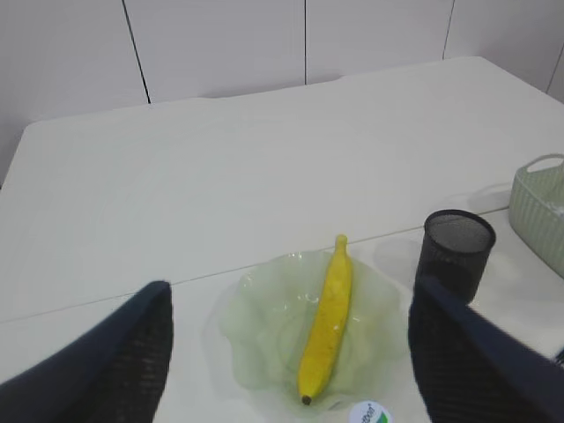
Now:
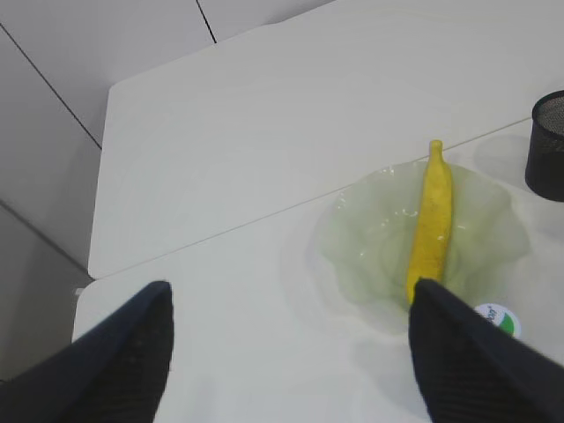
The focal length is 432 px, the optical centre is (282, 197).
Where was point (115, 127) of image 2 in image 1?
[23, 166]
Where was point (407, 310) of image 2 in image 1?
[296, 400]
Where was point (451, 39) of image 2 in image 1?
[365, 145]
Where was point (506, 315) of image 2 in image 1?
[382, 413]
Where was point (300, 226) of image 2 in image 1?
[204, 299]
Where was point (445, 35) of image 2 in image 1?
[361, 141]
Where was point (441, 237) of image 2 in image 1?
[336, 327]
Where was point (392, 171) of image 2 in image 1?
[300, 257]
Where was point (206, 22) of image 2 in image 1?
[144, 83]
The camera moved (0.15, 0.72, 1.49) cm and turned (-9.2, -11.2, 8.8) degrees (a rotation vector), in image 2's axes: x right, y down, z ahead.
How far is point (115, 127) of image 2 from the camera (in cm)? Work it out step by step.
Match in image 1: (23, 166)
Lens distortion: small
Corrected for the turn = (23, 166) rotated by (9.2, 11.2, -8.8) degrees = (117, 132)
Parallax in y = 132 - 127 = 5 px, too small to triangulate
Depth by eye ≈ 93.8 cm
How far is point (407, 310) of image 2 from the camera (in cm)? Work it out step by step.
Match in image 1: (296, 400)
Lens distortion: small
Corrected for the turn = (296, 400) rotated by (9.2, 11.2, -8.8) degrees = (404, 315)
Parallax in y = 315 - 310 = 5 px, too small to triangulate
Depth by eye ≈ 48.5 cm
